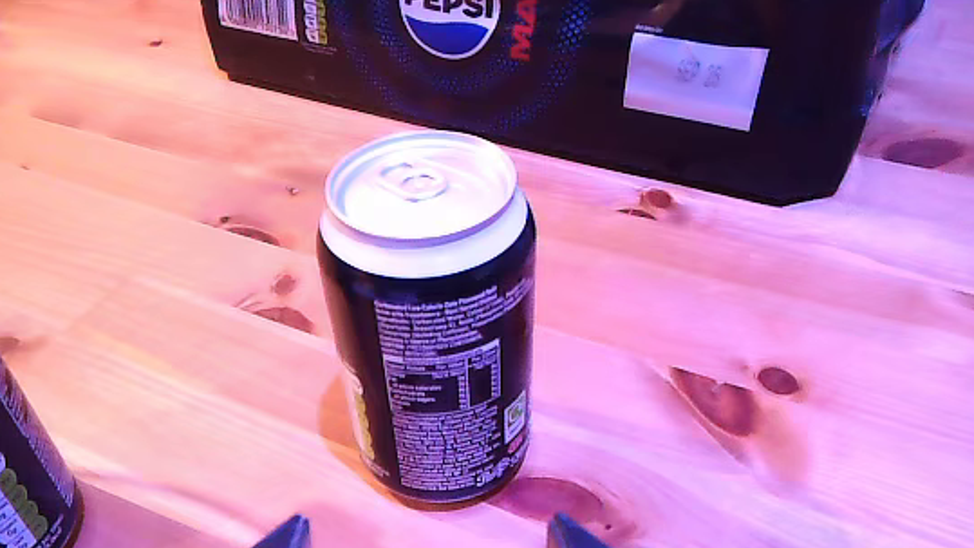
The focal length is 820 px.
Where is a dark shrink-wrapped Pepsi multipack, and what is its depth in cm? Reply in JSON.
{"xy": [582, 42], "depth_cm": 39.5}
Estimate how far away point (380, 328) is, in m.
0.230
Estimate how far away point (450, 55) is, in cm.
43.8
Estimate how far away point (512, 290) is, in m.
0.227
